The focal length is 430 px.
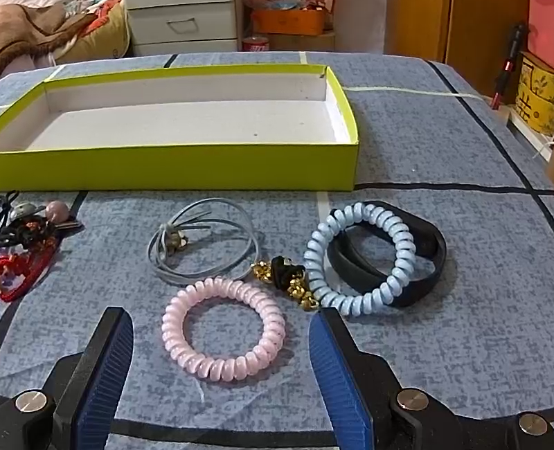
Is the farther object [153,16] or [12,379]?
[153,16]

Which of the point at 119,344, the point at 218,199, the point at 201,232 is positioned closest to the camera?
the point at 119,344

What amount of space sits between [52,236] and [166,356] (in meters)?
0.11

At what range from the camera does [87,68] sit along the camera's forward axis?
0.46 meters

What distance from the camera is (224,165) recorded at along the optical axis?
249 millimetres

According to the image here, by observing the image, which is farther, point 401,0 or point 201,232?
point 401,0

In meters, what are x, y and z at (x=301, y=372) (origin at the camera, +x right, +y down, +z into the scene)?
(0.011, 0.060, 0.166)

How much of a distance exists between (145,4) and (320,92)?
3.921 feet

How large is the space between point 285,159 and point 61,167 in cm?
14.3

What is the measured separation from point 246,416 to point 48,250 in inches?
5.59

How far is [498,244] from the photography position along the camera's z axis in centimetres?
22.3

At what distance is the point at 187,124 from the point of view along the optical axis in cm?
33.4

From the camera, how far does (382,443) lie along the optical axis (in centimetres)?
7.2

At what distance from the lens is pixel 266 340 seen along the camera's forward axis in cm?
17.0

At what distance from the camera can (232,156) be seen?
0.804 ft

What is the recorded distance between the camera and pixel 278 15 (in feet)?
4.98

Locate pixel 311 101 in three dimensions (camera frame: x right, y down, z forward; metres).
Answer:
(0.033, -0.110, 0.371)

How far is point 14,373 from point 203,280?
101mm

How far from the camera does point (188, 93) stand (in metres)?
0.37

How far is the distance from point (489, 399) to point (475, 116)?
0.28 m

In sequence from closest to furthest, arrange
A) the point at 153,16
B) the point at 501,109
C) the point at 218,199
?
the point at 218,199
the point at 501,109
the point at 153,16

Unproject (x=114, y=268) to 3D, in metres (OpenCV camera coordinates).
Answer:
(-0.083, 0.023, 0.208)
